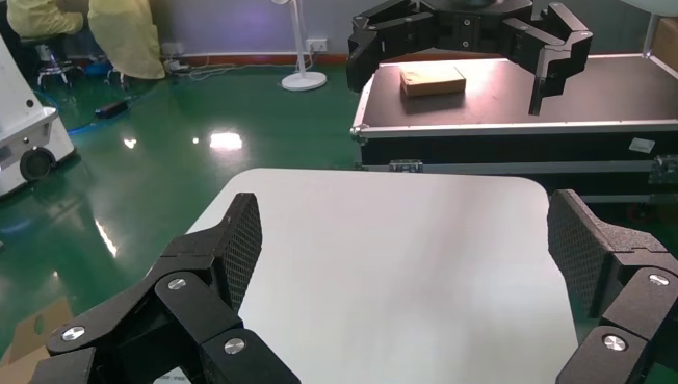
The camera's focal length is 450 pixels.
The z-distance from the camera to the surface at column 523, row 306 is 0.55 m.
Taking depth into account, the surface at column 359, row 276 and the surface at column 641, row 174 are 1.38 m apart.
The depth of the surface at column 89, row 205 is 2.17 m.
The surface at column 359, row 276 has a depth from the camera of 0.61 m.
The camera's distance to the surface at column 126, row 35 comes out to 3.37 m.
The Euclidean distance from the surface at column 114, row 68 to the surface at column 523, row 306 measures 3.75 m.
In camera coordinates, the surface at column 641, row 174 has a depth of 1.50 m.
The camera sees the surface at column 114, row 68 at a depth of 3.57 m.
